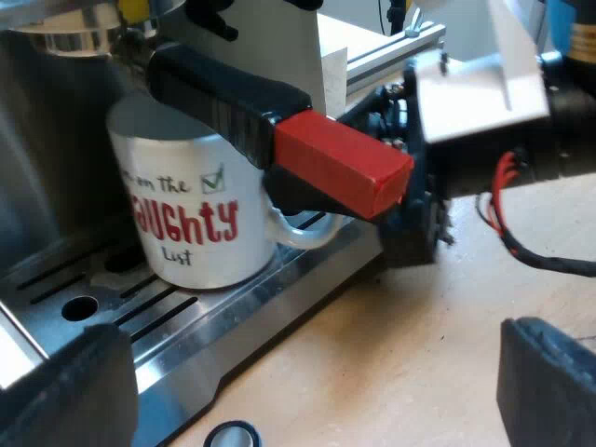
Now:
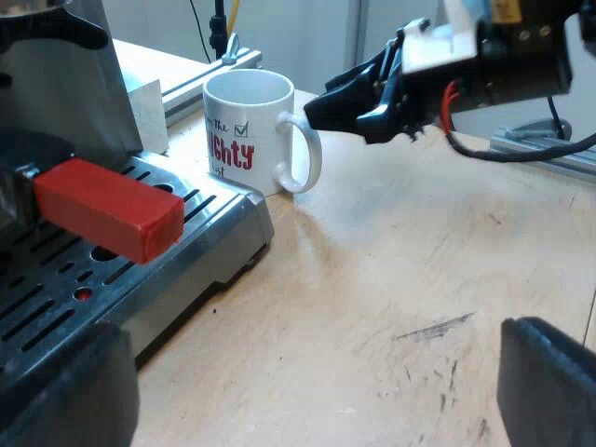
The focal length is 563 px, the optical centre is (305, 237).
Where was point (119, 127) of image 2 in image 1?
[309, 90]
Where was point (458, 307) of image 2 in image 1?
out of view
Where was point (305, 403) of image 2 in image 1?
[466, 387]
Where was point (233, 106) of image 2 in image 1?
hidden
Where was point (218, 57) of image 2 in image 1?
[395, 30]
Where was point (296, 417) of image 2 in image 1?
[456, 399]
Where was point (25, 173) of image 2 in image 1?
[269, 119]
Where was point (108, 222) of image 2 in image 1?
[343, 172]
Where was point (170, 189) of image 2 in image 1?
hidden
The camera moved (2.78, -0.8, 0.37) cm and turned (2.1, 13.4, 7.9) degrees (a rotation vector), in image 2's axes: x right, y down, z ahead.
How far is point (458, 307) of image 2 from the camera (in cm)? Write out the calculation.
Same point in image 1: out of view, so can't triangulate
Depth ≈ 42.2 cm
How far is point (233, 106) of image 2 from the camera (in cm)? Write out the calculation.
Same point in image 1: hidden, so can't triangulate
Depth ≈ 46.5 cm
